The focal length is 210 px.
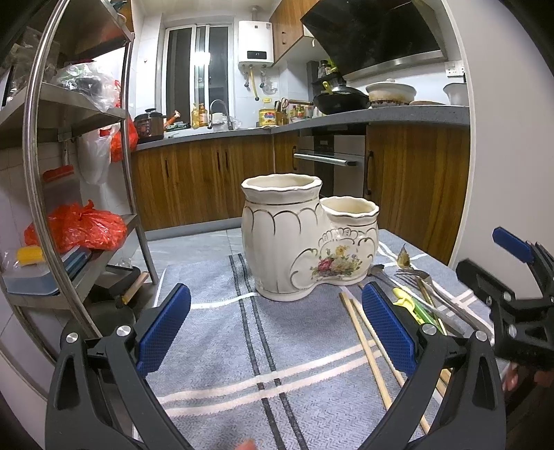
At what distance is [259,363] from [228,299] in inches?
3.81

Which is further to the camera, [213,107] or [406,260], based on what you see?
[213,107]

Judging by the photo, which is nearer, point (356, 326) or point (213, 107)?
point (356, 326)

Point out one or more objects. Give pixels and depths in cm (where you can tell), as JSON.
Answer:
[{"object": "grey striped cloth", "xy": [222, 346], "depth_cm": 17.6}, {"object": "cream ceramic two-pot utensil holder", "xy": [305, 239], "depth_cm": 20.2}, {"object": "chopsticks", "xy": [367, 350], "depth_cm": 16.2}, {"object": "steel shelf rack", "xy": [128, 151], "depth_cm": 65.4}, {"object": "oven", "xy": [329, 163]}]

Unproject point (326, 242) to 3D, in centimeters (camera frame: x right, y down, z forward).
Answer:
(5.5, 1.6, 22.0)

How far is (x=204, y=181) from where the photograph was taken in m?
1.52

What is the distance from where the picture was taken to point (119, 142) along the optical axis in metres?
1.00

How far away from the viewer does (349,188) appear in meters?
0.78

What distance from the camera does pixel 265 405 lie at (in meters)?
0.12

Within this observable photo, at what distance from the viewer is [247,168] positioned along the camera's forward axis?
5.223 ft

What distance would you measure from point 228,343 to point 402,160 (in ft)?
1.96

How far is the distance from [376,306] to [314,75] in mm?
2121

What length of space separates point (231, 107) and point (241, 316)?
2.16 metres

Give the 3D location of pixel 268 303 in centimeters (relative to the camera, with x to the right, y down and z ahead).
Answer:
(-0.7, 8.7, 23.6)

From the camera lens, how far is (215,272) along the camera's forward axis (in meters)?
0.29

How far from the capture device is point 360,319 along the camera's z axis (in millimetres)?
201

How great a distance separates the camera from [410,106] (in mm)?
390

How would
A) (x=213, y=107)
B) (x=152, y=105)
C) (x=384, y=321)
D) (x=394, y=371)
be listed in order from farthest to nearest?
(x=213, y=107), (x=152, y=105), (x=394, y=371), (x=384, y=321)
